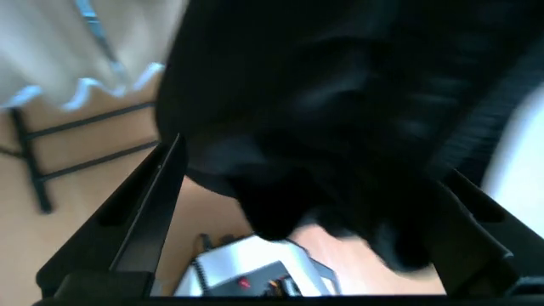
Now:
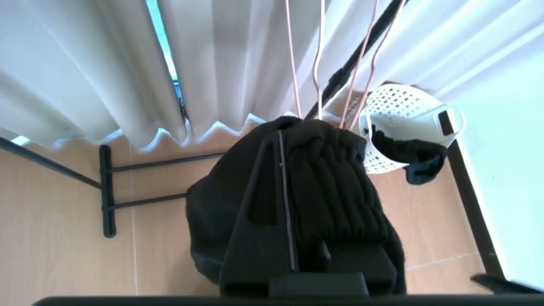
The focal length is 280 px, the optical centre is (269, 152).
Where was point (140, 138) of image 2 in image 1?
[61, 93]
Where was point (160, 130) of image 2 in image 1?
[84, 80]
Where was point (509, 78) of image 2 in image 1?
out of view
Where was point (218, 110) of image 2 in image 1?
[151, 48]
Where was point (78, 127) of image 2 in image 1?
out of view
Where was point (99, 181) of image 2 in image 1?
[20, 151]
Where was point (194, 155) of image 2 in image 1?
[133, 105]
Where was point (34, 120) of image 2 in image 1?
out of view
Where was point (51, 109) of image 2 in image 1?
out of view
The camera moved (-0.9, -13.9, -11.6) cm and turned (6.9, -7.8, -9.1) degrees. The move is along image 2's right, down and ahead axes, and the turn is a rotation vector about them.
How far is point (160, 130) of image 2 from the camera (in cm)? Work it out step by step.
Match in image 1: (84, 80)
Lens distortion: small
With the camera's turn undone = (84, 80) rotated by (-6.9, 7.8, 9.1) degrees = (148, 96)
Parallax in y = 96 - 130 = -34 px
Pixels from centre = 96 - 152 = -56 px
Depth = (focal length * move down - pixels from centre * move ahead) / parallax = (280 * (-13.9) - (-56) * (-11.6)) / (-34) = (-3892 - 649.6) / (-34) = -4541.6 / (-34) = 133.6 cm
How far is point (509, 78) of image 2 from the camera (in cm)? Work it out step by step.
Match in image 1: out of view, so can't triangulate
Depth by eye ≈ 124.0 cm
